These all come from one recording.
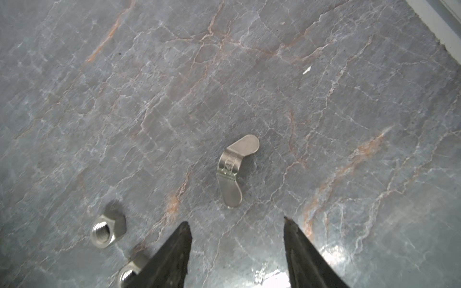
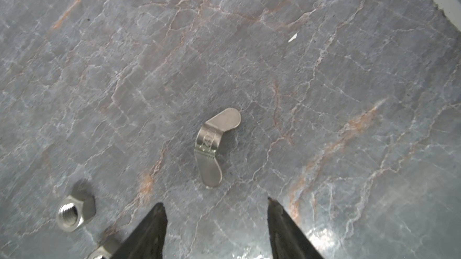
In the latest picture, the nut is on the left.
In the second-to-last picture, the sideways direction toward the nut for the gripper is left.
